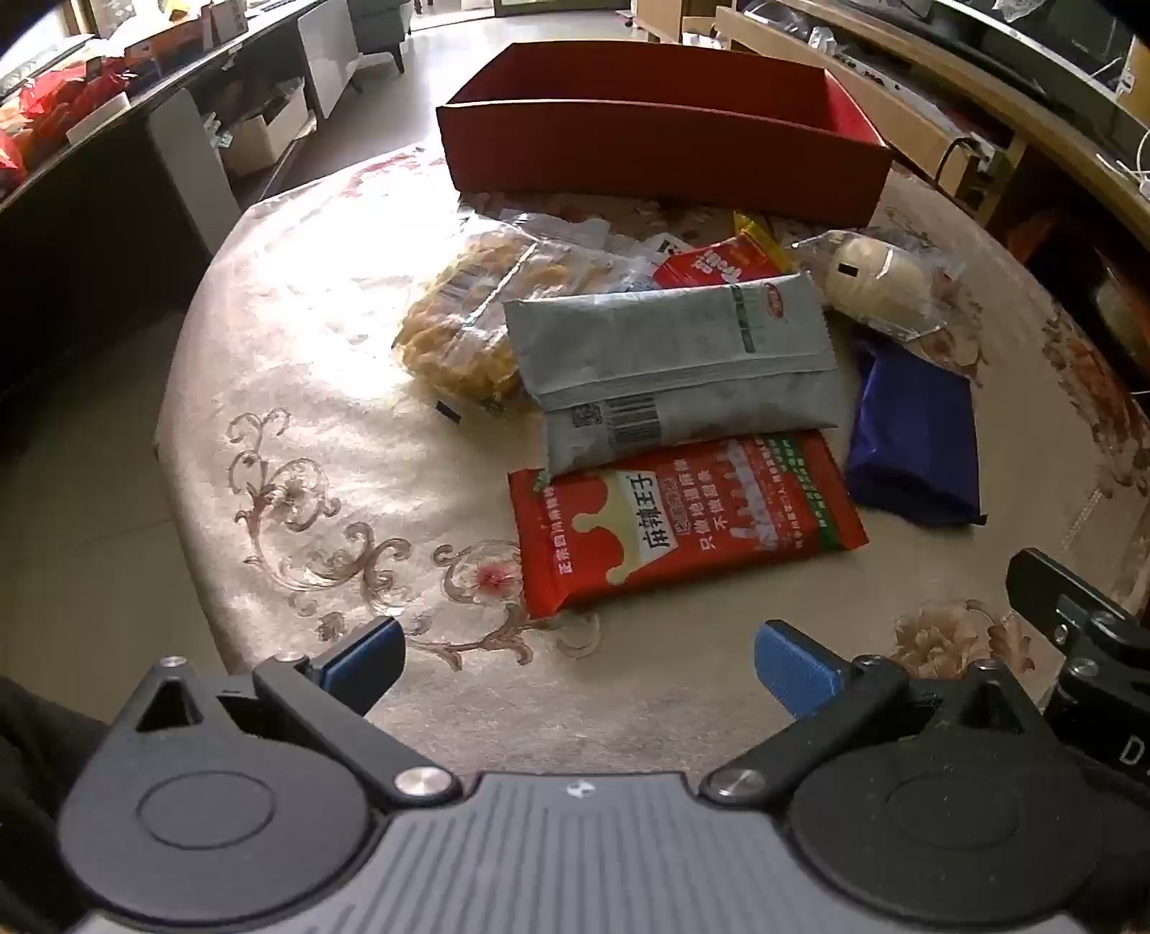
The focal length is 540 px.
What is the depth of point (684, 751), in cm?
16.6
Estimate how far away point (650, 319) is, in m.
0.196
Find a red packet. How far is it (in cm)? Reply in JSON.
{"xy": [709, 507], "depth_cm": 19.7}
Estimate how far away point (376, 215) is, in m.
0.307
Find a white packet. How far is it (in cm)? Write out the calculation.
Pixel: (624, 374)
Opposite edges: (664, 290), (691, 440)
Size in the image = √((691 - 664)² + (440 - 290)²) = 152 px
Real size ≈ 6.0 cm
Distance = focal length × real size / size in the image = 540 × 6.0 / 152 = 21.3 cm
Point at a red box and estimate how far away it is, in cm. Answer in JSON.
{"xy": [696, 124], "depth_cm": 24.8}
